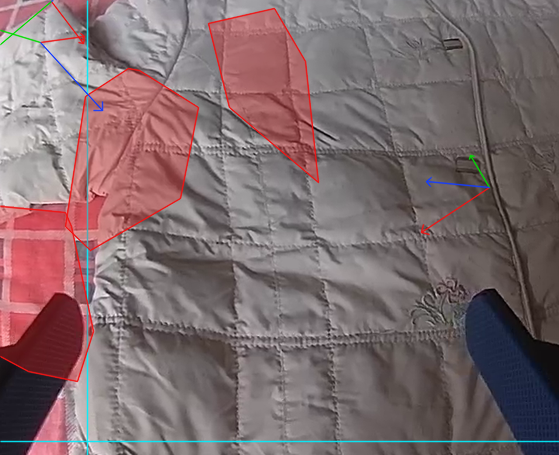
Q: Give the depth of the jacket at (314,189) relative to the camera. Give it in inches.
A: 10.2
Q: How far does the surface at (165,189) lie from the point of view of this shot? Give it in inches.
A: 10.2
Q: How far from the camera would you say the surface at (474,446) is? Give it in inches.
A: 7.7
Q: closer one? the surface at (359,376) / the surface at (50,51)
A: surface at (359,376)
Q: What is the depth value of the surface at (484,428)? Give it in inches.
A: 7.8
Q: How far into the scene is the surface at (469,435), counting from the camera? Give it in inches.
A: 7.8
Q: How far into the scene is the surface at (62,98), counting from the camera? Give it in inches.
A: 11.7
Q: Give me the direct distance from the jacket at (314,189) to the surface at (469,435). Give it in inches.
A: 6.0
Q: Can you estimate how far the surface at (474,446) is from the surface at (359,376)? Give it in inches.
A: 2.6
